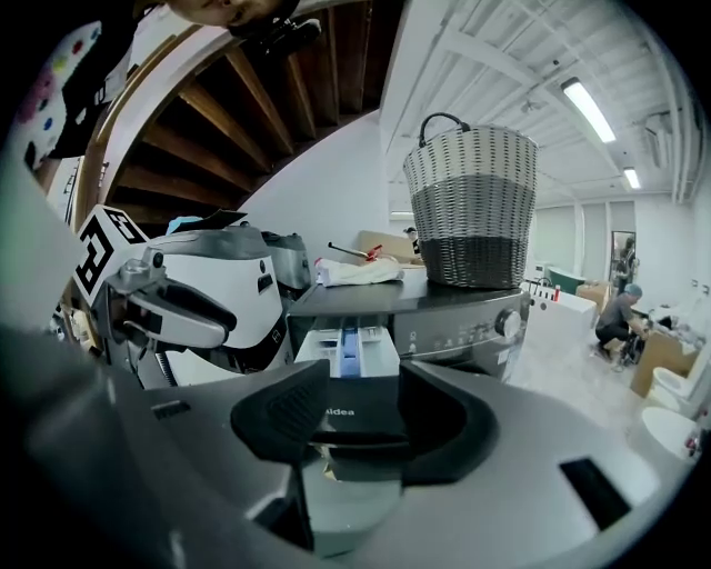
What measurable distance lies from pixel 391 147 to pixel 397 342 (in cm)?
307.4

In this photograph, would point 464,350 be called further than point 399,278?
No

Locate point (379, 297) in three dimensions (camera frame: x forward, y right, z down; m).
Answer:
(0.383, 0.046, 0.040)

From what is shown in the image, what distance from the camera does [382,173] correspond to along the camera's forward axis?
160.3cm

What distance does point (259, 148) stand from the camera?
1083 millimetres

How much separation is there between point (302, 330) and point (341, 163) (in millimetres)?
1755

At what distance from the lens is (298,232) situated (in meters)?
1.62

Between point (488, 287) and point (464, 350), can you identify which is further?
point (488, 287)

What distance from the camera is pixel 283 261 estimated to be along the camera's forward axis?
111.2cm

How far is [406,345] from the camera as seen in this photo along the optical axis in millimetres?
297

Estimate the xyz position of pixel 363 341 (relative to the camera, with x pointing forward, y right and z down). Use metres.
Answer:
(0.295, 0.008, 0.114)

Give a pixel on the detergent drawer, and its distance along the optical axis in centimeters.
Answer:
(351,413), 15.4 centimeters

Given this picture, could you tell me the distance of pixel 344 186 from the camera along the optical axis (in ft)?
5.16

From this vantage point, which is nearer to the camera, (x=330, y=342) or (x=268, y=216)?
(x=330, y=342)

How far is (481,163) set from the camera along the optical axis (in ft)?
0.96

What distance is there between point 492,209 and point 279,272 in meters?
1.18

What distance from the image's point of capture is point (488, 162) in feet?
0.94

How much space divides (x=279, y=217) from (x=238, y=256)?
1.30m
